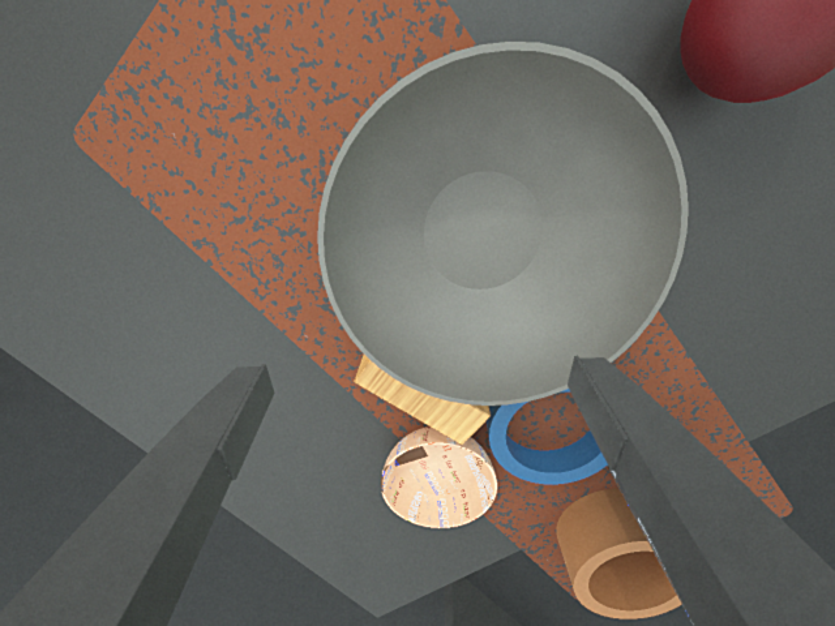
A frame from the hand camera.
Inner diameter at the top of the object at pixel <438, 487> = 9 cm
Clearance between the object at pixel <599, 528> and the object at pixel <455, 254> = 16 cm
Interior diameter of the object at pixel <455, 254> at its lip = 17 cm
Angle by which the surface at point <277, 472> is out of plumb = 90°
